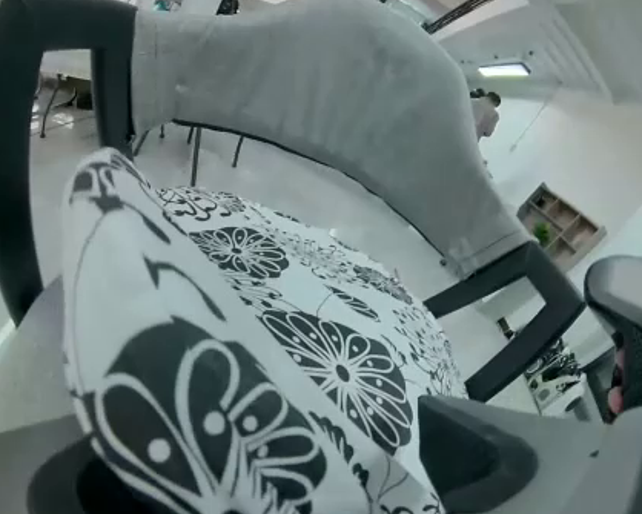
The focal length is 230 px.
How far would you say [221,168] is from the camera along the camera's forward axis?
131.9cm

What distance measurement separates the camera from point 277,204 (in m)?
1.301

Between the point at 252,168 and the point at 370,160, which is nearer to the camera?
the point at 370,160

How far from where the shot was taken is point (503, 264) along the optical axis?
25.1 cm

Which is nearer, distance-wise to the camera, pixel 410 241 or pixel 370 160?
pixel 370 160

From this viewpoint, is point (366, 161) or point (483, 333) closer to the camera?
point (366, 161)

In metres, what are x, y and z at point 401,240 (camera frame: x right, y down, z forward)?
(0.682, -0.150, 1.936)

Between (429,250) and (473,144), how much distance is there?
6.601 ft

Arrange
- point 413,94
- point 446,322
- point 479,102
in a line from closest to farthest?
point 413,94
point 446,322
point 479,102

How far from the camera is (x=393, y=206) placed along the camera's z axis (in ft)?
1.181

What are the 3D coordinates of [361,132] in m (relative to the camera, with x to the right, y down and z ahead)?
(0.060, -0.180, 0.320)

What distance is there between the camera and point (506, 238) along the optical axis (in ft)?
0.830

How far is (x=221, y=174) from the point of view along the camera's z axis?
1.265 metres

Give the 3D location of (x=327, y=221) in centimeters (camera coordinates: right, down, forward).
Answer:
(4.4, -22.4, 146.9)

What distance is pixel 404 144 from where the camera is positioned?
0.319 m

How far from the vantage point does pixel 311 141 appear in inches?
12.47

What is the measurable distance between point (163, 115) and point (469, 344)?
175.8 centimetres

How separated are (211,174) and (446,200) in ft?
4.116

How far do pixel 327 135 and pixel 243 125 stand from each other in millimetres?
117

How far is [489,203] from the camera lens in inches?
10.91

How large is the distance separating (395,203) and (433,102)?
160mm

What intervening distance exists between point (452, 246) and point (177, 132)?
176.3 cm

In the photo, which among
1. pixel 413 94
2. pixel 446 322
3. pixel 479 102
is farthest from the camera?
pixel 479 102
